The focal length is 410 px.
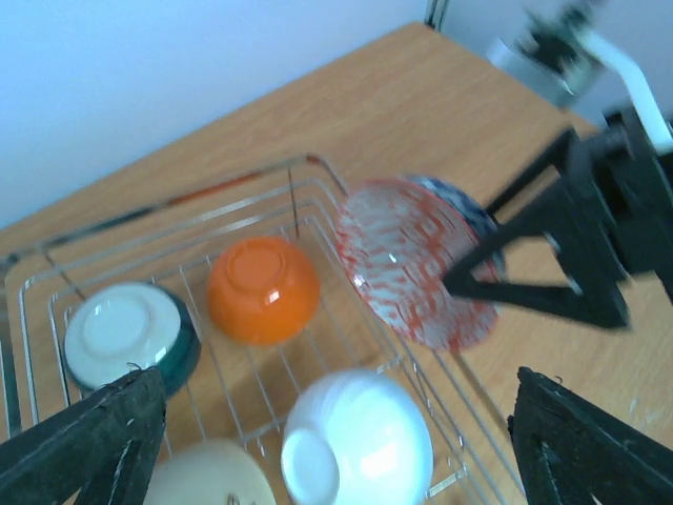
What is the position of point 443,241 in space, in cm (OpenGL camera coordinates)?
(6.2, 0.4, -23.1)

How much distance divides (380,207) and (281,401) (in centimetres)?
23.9

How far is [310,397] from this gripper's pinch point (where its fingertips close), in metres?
0.224

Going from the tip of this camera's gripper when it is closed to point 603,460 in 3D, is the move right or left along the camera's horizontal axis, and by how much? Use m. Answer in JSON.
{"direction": "right", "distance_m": 0.041}

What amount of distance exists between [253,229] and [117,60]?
0.234 metres

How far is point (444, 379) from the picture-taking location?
1.368 feet

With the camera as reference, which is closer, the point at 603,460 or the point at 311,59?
the point at 603,460

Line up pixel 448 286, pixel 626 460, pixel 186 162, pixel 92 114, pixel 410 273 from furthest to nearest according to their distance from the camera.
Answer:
pixel 186 162, pixel 92 114, pixel 410 273, pixel 448 286, pixel 626 460

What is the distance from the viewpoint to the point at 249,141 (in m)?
0.578

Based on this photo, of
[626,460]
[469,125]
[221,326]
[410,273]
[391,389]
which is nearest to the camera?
[626,460]

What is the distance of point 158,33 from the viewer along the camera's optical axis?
0.450 meters

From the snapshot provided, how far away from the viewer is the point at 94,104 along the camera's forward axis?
0.455 meters

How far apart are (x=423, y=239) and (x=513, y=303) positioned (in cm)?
6.6

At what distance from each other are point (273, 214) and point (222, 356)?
0.606 feet

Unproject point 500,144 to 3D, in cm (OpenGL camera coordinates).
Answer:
(24.5, 15.4, -60.1)

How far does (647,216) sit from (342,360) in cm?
32.1

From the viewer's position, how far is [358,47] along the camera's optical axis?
0.709 metres

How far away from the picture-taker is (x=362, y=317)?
1.467 feet

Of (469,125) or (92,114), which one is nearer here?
(92,114)

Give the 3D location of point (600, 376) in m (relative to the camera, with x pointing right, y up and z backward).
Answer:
(0.280, -0.132, -0.427)

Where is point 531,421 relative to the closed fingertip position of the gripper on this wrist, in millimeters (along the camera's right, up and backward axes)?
(40, -2, 11)

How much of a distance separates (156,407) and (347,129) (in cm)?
55.4

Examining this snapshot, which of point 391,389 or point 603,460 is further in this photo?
point 391,389

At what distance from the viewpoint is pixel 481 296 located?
0.663 feet

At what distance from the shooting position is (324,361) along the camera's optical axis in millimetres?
420

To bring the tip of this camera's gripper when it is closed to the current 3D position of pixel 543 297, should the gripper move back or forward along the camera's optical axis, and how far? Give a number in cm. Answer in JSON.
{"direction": "forward", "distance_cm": 8.5}

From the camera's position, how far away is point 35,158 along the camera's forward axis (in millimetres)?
450
